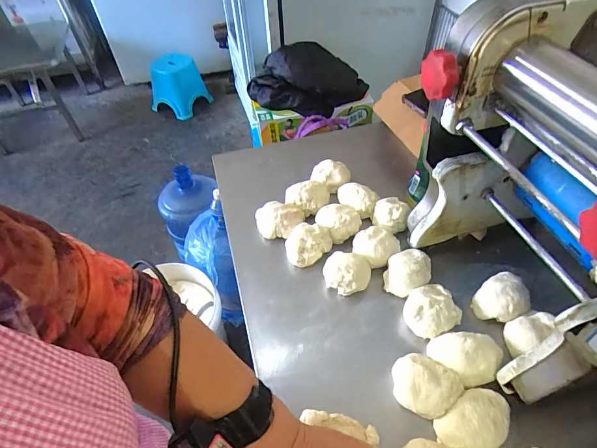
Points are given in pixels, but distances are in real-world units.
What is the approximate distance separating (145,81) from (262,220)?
6.607 feet

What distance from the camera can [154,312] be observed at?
31.4cm

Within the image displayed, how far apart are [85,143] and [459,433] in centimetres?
238.8

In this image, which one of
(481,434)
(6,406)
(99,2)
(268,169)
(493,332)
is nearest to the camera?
(6,406)

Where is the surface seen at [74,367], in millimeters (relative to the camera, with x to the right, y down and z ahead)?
(-128, 82, 213)

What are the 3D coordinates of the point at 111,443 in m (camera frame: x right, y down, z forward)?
(-0.106, 0.124, 0.211)

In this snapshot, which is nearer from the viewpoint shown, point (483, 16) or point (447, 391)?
point (483, 16)

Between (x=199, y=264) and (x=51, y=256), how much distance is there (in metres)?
0.918

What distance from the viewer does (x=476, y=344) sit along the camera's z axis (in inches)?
18.13

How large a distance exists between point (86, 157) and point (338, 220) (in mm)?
1902

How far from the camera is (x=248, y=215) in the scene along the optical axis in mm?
651

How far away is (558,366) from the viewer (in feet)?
1.239

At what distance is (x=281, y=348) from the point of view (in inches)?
20.93

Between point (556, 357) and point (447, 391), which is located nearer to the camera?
point (556, 357)

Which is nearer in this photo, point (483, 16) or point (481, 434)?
point (483, 16)

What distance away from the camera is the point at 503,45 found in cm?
34.7

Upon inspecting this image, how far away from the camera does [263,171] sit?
755 millimetres

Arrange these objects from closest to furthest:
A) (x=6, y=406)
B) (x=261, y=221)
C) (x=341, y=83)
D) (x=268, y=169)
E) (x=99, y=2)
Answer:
1. (x=6, y=406)
2. (x=261, y=221)
3. (x=268, y=169)
4. (x=341, y=83)
5. (x=99, y=2)

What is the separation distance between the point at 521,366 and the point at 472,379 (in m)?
0.059

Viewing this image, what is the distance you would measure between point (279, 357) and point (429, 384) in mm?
201

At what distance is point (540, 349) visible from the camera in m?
0.394

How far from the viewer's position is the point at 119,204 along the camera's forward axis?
1918 millimetres

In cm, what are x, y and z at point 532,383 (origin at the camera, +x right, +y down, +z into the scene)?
(25.3, 17.2, 40.3)
